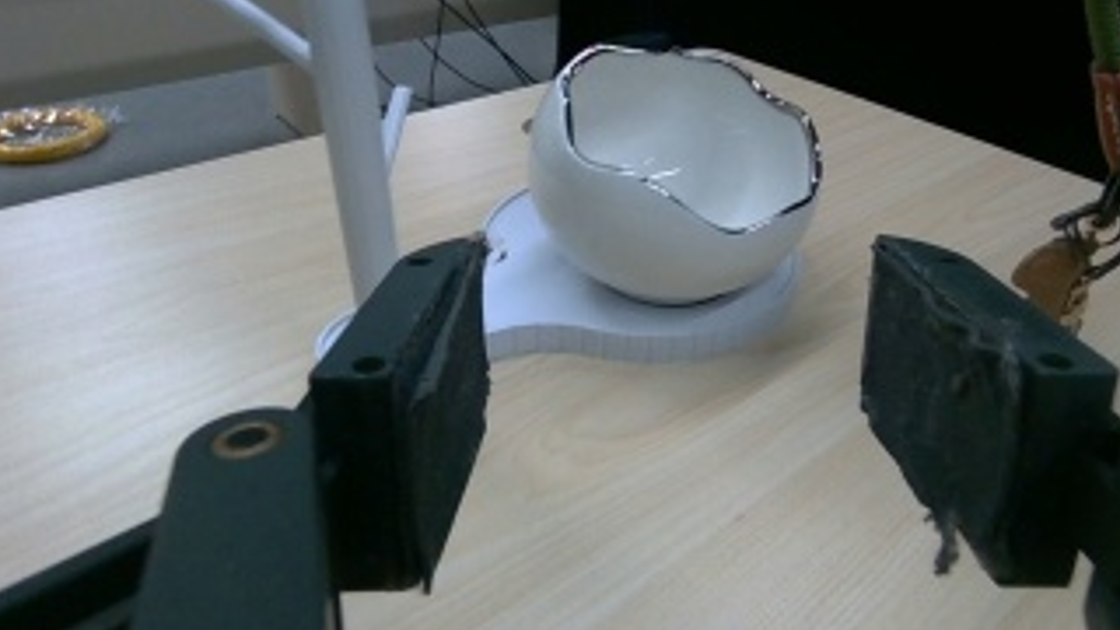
Input: Is the bowl located at (673, 159) small enough across to fit a 300 mm opening? Return a boolean.
Output: True
Input: Estimate how far from the lens the bowl located at (673, 159) is.
Output: 402 mm.
